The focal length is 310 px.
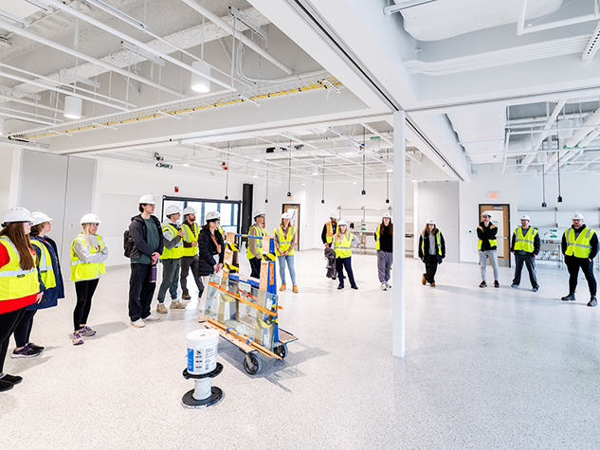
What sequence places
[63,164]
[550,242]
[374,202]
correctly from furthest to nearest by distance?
[374,202] > [550,242] > [63,164]

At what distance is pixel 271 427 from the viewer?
203 centimetres

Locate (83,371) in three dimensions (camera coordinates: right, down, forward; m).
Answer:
(-1.86, 1.28, 2.87)

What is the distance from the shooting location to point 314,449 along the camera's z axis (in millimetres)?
1822

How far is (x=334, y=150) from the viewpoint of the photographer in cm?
714

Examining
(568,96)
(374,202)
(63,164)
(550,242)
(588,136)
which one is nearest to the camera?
(568,96)

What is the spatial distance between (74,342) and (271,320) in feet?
7.30

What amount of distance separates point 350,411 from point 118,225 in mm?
8468

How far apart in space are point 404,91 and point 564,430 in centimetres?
291

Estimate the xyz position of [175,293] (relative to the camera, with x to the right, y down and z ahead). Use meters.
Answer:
(-1.79, 1.00, 4.73)

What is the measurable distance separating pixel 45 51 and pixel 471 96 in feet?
16.6

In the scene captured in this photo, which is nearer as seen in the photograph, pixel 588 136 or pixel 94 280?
pixel 94 280

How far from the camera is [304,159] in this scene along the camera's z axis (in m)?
9.11

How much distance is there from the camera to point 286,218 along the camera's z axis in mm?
5641

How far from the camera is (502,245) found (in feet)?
29.5

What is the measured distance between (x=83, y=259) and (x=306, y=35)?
311cm

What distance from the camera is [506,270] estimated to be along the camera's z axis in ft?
26.8

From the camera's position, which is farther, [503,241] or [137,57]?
[503,241]

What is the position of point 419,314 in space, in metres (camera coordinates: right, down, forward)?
(1.76, 1.30, 4.37)

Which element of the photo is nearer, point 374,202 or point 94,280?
point 94,280

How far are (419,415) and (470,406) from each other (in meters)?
0.42

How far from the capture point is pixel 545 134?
4.60m

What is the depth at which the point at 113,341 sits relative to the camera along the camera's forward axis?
3.53 m
